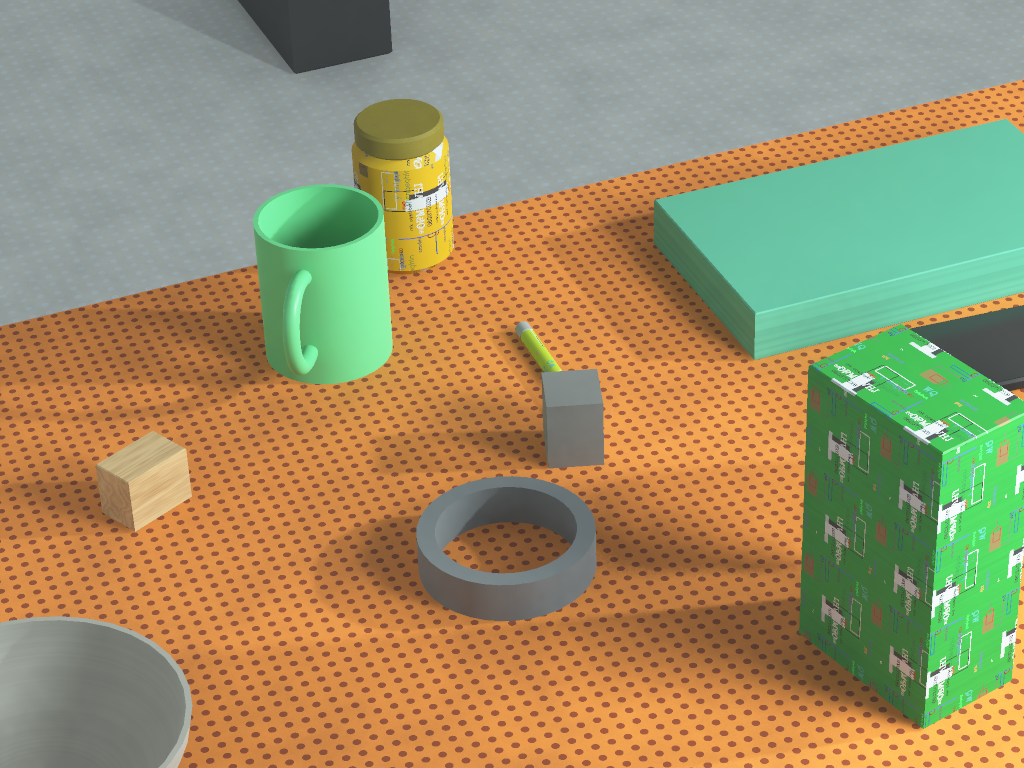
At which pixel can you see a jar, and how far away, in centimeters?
[407, 180], 166.1 centimeters

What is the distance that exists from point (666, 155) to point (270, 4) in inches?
22.20

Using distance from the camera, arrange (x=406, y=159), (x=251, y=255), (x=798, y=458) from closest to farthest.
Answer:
(x=798, y=458)
(x=406, y=159)
(x=251, y=255)

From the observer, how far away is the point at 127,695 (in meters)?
1.341

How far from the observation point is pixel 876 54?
10.917 ft

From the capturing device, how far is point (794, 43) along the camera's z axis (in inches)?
132.24

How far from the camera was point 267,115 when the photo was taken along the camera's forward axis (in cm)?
324.9

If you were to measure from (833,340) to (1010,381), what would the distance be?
4.48 inches

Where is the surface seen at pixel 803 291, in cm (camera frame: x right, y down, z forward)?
(17.4, -5.5, 161.2)

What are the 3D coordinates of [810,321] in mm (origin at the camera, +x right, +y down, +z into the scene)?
(178, -37, 1612)

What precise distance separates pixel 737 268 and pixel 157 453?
0.377 meters

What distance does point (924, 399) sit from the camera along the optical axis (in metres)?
1.279

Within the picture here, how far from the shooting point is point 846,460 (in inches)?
51.51

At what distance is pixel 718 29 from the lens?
11.146 feet

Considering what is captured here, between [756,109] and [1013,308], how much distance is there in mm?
1611

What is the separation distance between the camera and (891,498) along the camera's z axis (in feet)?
4.228

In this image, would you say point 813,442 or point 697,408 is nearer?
point 813,442

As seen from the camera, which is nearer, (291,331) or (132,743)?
(132,743)
